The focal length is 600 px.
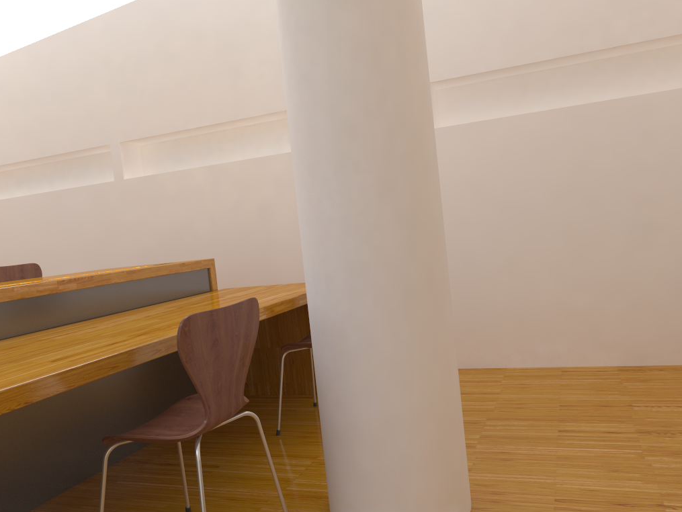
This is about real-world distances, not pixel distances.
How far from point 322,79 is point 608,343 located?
2.33m

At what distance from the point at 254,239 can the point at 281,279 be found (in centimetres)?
32

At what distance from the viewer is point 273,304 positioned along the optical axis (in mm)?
2334

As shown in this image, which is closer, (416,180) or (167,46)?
(416,180)

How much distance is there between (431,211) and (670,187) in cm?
195

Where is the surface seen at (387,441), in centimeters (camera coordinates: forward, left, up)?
(160, -12, -50)

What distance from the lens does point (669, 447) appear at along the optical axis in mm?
2039

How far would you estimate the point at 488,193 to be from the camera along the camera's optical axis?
10.8 ft

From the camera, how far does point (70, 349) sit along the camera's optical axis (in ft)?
5.49

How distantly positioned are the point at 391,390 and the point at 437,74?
89.6 inches

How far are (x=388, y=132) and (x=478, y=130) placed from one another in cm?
187

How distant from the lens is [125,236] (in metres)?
4.22

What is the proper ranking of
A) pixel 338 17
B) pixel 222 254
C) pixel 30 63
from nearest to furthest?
pixel 338 17 → pixel 222 254 → pixel 30 63

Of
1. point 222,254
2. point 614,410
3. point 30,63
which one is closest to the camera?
point 614,410

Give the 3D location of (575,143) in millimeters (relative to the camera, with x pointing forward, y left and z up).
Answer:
(3123, -1229, 590)

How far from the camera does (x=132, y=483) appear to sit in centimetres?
223

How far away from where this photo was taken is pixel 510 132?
323 cm

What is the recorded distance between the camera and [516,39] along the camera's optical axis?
126 inches

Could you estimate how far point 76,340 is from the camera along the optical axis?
1.84m

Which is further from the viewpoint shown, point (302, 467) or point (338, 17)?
point (302, 467)

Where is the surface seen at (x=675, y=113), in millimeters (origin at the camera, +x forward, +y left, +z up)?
(2949, -1656, 703)

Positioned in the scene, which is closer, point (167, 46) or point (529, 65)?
point (529, 65)

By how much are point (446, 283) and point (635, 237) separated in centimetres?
182
